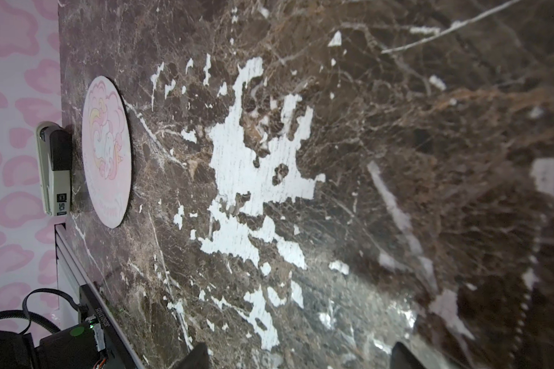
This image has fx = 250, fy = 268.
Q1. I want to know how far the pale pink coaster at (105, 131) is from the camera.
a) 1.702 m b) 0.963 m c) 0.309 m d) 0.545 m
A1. c

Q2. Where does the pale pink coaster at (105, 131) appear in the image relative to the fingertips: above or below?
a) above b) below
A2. a

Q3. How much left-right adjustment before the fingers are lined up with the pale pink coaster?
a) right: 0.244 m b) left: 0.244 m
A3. b

